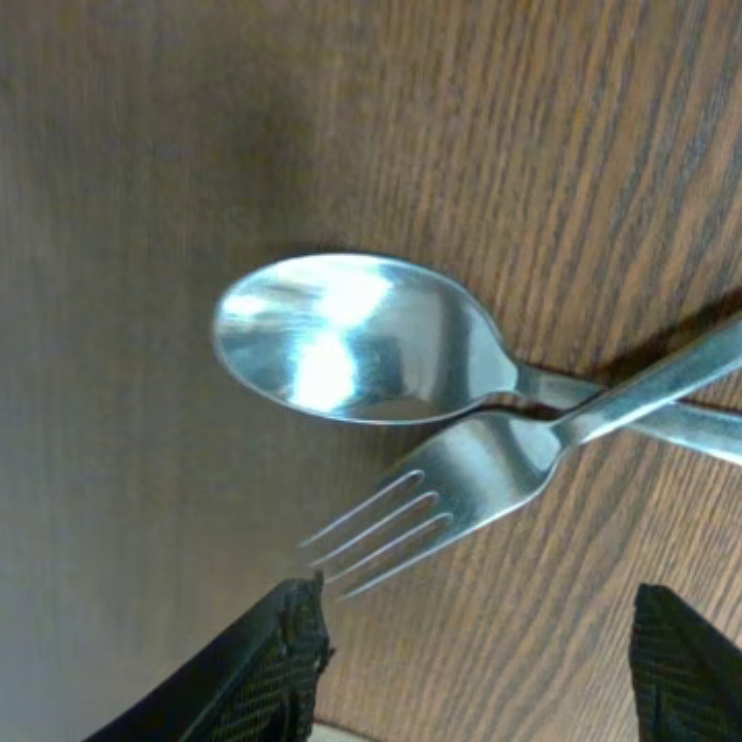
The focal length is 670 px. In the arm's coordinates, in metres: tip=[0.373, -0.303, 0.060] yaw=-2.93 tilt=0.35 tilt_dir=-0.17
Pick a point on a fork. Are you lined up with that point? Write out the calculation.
Fork: pixel (479, 470)
Spot straight below the gripper: (568, 433)
Gap right in the picture ≈ -0.021 m
Gap up in the picture ≈ -0.013 m
Picture right, in the arm's axes = (cos(yaw), sin(yaw)) = (cos(-2.93), sin(-2.93)) = (-0.978, -0.210)
Picture up, in the arm's axes = (-sin(yaw), cos(yaw)) = (0.210, -0.978)
Move = gap right × picture right + gap up × picture up = -0.021 × (-0.978, -0.210) + (-0.013) × (0.210, -0.978) = (0.018, 0.017) m
Target = tip + move = (0.373, -0.303) + (0.018, 0.017) = (0.391, -0.286) m
Distance to move = √(0.018² + 0.017²) = 0.025 m
Lined up (within 0.02 m)? 0.025 ≥ 0.02, so no
